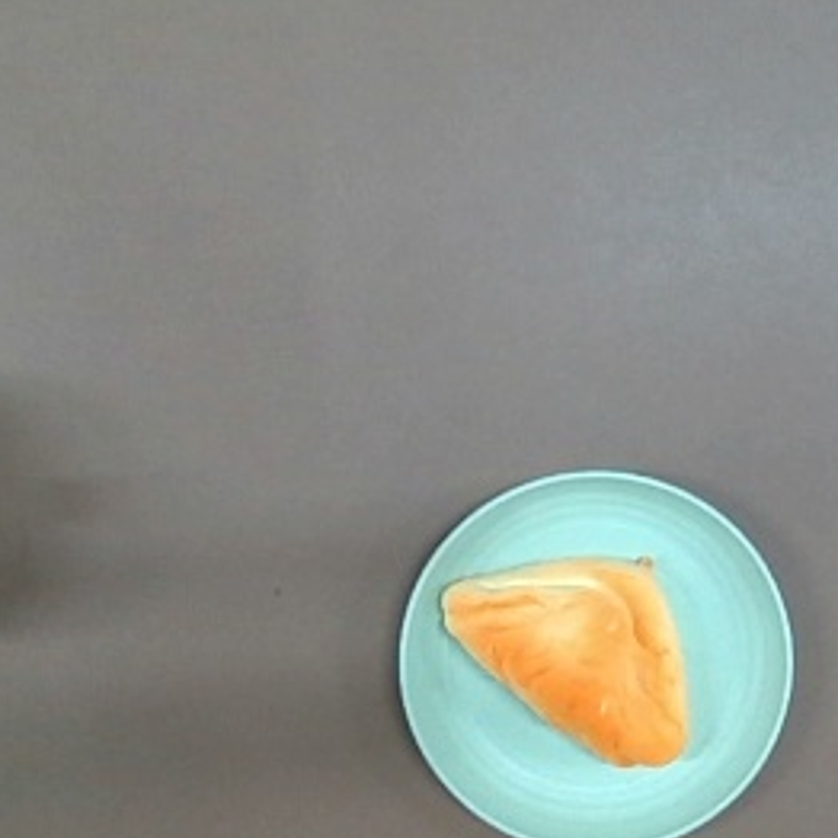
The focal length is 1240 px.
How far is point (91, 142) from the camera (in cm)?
62.6
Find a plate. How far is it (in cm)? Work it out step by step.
Location: (513, 772)
Edges: (401, 662), (791, 662)
Apparent span = 791 - 401 = 390 px
Physical span ≈ 20.1 cm
Depth = focal length * physical span / apparent span = 1240 * 20.1 / 390 = 63.9 cm
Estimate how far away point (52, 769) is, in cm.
66.2
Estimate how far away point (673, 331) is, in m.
0.633
